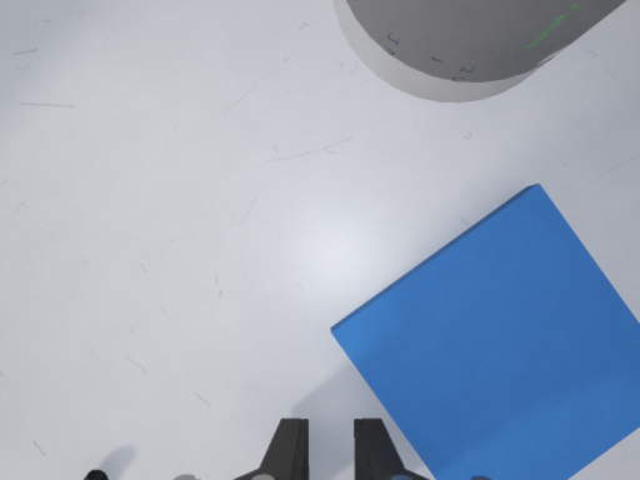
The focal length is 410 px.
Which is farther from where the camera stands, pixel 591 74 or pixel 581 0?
pixel 591 74

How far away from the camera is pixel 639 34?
11.7 centimetres

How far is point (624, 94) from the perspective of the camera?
11.6 centimetres

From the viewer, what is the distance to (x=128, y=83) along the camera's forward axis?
0.115m

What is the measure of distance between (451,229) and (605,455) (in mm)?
77

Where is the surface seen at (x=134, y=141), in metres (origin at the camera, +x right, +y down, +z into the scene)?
(-0.052, -0.028, 0.115)

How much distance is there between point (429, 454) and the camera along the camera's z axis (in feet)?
0.356

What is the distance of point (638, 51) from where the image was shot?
11.7cm

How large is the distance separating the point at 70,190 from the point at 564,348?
5.59 inches

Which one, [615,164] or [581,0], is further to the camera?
[615,164]

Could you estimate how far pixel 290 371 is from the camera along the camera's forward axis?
115 mm

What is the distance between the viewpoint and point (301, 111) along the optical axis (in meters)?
0.116

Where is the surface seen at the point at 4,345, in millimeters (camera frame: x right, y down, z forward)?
(-88, 30, 114)

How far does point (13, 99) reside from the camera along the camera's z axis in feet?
0.377

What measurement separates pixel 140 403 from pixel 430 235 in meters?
0.094

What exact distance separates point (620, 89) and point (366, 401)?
114 millimetres

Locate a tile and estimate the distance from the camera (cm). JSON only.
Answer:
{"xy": [503, 350], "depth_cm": 10.9}
